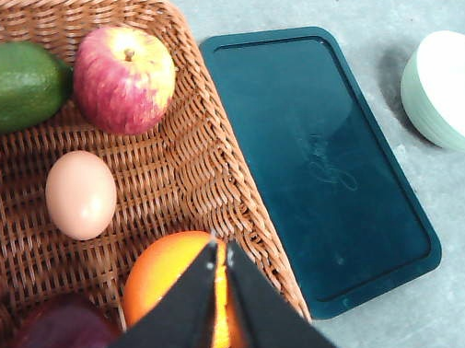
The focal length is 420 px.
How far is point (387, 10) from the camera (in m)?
0.53
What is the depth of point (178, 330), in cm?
8.0
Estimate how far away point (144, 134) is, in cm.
33.9
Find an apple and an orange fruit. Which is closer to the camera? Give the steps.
Apple: at (124, 67), depth ≈ 27.6 cm
Orange fruit: at (168, 258), depth ≈ 25.0 cm
Comparison: 25.0 < 27.6
Closer to the camera: orange fruit
